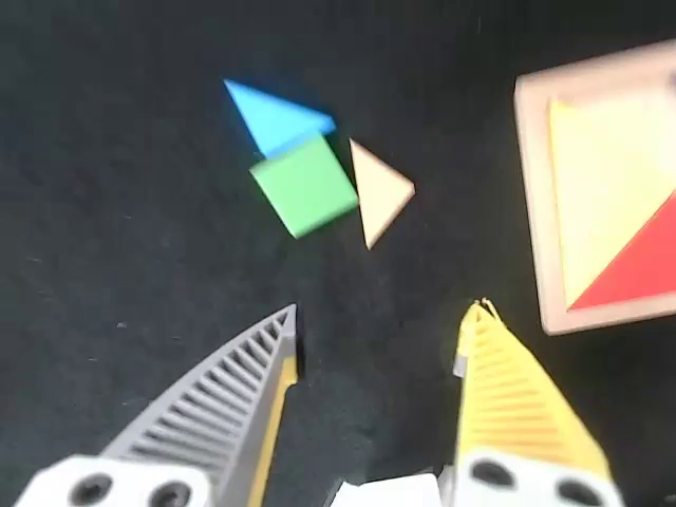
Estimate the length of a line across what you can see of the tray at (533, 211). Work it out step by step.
Physical size ≈ 12.1 cm
Edge pixels: (592, 59), (626, 321)
Size in pixels = √((626 - 592)² + (321 - 59)²) = 264 px
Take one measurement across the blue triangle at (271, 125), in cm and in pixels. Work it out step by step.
Physical size ≈ 2.4 cm
Edge pixels: (262, 153), (281, 98)
Size in pixels = √((281 - 262)² + (153 - 98)²) = 58 px
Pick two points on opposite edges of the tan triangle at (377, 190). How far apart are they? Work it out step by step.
Physical size ≈ 2.5 cm
Edge pixels: (358, 194), (413, 185)
Size in pixels = √((413 - 358)² + (194 - 185)²) = 56 px
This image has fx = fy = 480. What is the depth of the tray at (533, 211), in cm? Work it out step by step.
Depth = focal length · physical size / size in pixels = 480 · 12.1 / 264 = 22.0 cm
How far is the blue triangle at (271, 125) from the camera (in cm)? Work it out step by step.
Depth = focal length · physical size / size in pixels = 480 · 2.4 / 58 = 19.9 cm
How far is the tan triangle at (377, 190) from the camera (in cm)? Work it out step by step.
Depth = focal length · physical size / size in pixels = 480 · 2.5 / 56 = 21.4 cm
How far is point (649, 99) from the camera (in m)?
0.20
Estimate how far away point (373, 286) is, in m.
0.23
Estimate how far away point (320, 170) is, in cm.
20.2
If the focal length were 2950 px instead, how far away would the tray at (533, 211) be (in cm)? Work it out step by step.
Depth = focal length · physical size / size in pixels = 2950 · 12.1 / 264 = 135.2 cm
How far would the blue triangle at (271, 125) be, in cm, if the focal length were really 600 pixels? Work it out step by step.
Depth = focal length · physical size / size in pixels = 600 · 2.4 / 58 = 24.8 cm
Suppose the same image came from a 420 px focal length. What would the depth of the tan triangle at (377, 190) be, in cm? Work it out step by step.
Depth = focal length · physical size / size in pixels = 420 · 2.5 / 56 = 18.8 cm
